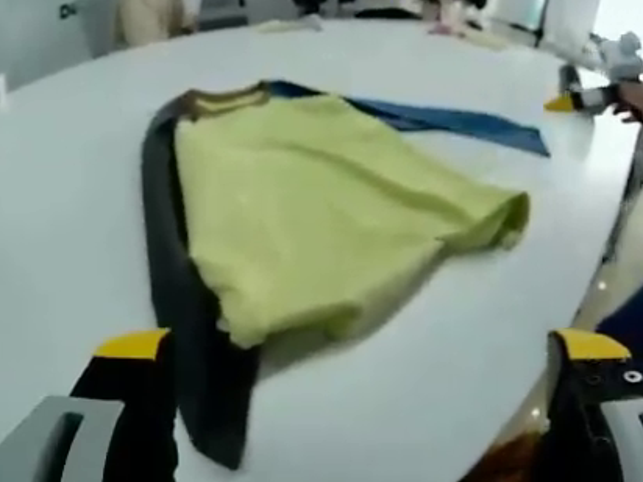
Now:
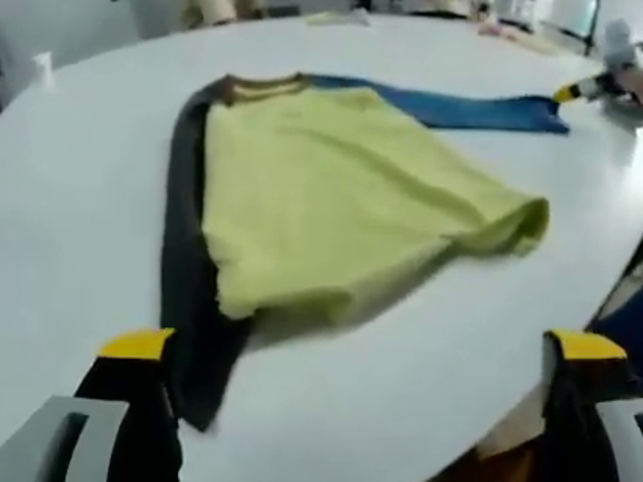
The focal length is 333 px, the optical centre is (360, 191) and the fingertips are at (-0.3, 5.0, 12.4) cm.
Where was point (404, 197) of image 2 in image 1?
[389, 203]
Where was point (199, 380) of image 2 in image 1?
[219, 419]
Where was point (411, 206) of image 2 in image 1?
[398, 212]
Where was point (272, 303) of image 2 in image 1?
[281, 327]
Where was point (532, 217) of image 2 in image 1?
[515, 211]
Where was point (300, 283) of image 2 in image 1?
[304, 301]
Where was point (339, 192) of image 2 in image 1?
[323, 203]
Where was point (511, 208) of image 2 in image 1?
[496, 204]
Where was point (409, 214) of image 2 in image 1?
[397, 220]
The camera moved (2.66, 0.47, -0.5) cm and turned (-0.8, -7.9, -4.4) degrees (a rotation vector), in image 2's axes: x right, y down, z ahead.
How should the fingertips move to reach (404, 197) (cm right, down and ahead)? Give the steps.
In image 1: (389, 203)
Lens distortion: small
With the camera's turn undone = (389, 203) rotated by (0.8, 7.9, 4.4) degrees = (435, 203)
Parallax in x = 435 - 404 = 31 px
Pixels from centre = 435 - 360 = 75 px
Depth = (focal length * move right - pixels from centre * move ahead) / parallax = (333 * 2.66 - 75 * (-0.5)) / 31 = (885.78 - (-37.5)) / 31 = 923.28 / 31 = 29.8 cm
Right of the camera = (x - centre x) * depth / focal length = (404 - 360) * 29.8 / 333 = 3.9 cm
Down from the camera = (y - centre y) * depth / focal length = (197 - 191) * 29.8 / 333 = 0.5 cm
Offset = (right, down, depth) - fingertips = (3.9, 0.5, 29.8) - (-0.3, 5.0, 12.4) = (4.2, -4.5, 17.4) cm
Is that point where the fingertips would close? no
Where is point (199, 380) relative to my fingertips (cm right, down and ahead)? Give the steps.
In image 1: (219, 419)
Lens distortion: large, but it has little effect on this depth
With the camera's turn undone = (219, 419) rotated by (0.8, 7.9, 4.4) degrees = (256, 392)
Parallax in x = 256 - 199 = 57 px
Pixels from centre = 256 - 360 = -104 px
Depth = (focal length * move right - pixels from centre * move ahead) / parallax = (333 * 2.66 - (-104) * (-0.5)) / 57 = (885.78 - 52) / 57 = 833.78 / 57 = 14.6 cm
Right of the camera ~ -8.9 cm
Down from the camera ~ 10.4 cm
Offset = (right, down, depth) - fingertips = (-8.9, 10.4, 14.6) - (-0.3, 5.0, 12.4) = (-8.6, 5.4, 2.2) cm
Is that point where the fingertips would close? no
